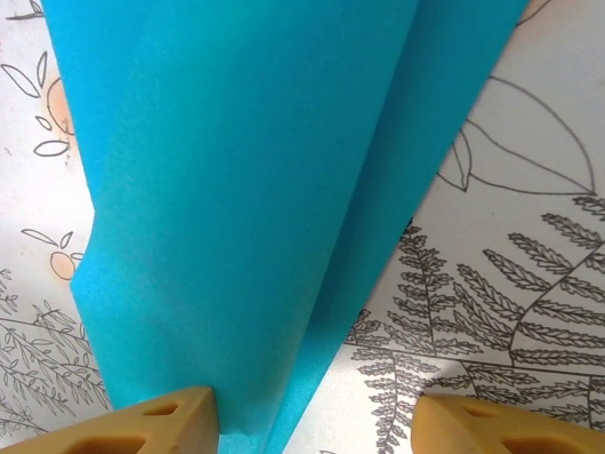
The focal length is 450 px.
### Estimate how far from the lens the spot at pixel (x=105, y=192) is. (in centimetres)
approx. 9.0 cm

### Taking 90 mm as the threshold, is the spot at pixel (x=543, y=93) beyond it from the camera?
no

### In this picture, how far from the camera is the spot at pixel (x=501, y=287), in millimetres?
approx. 72 mm

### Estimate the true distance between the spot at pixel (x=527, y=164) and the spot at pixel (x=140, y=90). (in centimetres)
approx. 6.3 cm

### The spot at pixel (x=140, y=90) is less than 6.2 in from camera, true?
yes

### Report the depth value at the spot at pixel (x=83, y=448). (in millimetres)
approx. 71 mm

